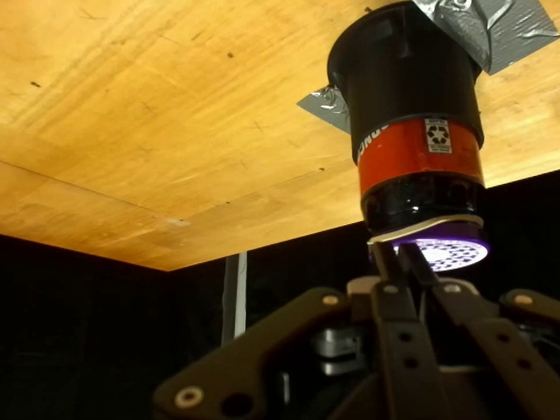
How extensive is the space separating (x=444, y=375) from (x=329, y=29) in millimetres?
228

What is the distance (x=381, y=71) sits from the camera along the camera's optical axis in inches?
9.89

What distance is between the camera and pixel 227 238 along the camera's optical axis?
2.080 ft

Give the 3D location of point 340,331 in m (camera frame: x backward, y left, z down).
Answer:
(-0.118, -0.017, 0.034)

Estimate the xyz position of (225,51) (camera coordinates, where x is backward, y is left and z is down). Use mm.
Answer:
(-285, 35, -104)

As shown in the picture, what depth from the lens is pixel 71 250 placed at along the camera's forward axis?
720 mm

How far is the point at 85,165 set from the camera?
43.7 centimetres

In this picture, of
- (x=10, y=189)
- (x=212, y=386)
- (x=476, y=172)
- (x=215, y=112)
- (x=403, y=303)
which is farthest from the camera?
(x=10, y=189)

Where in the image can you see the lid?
[456, 251]

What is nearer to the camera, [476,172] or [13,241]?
[476,172]

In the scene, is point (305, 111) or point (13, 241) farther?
point (13, 241)

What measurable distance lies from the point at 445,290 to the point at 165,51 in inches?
9.47

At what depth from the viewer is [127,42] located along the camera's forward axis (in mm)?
281

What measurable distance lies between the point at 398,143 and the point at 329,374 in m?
0.149

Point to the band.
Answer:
[427,224]

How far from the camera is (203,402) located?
85 mm

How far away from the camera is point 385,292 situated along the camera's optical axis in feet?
0.404

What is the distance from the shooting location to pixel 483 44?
26.7 centimetres

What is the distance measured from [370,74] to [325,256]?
0.603 m
